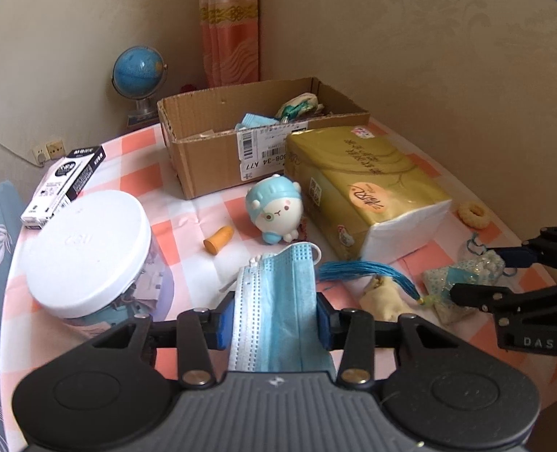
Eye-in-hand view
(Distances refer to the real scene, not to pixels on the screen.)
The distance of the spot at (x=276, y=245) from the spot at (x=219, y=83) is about 0.724 m.
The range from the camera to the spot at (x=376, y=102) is 0.419 m.
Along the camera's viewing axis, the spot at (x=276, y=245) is 0.228 m out.
